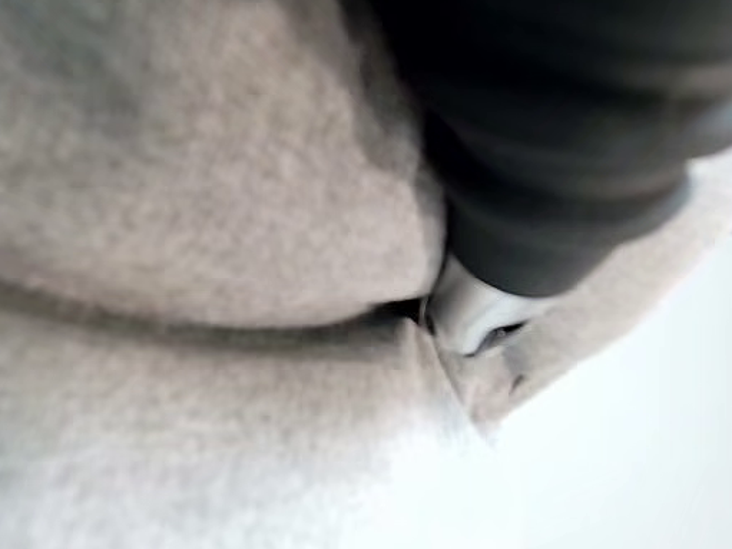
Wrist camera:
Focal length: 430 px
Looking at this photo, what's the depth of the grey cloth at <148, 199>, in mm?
Relative to the camera, the grey cloth at <148, 199> sits at a depth of 55 millimetres.
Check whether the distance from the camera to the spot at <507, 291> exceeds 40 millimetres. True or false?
True
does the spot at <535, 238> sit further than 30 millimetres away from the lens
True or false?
True
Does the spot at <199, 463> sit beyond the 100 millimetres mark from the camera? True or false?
False
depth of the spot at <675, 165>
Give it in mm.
The scene depth at the spot at <675, 165> is 63 millimetres.
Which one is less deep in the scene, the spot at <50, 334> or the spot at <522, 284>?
The spot at <50, 334> and the spot at <522, 284> differ in depth, and the closer of them is the spot at <50, 334>.
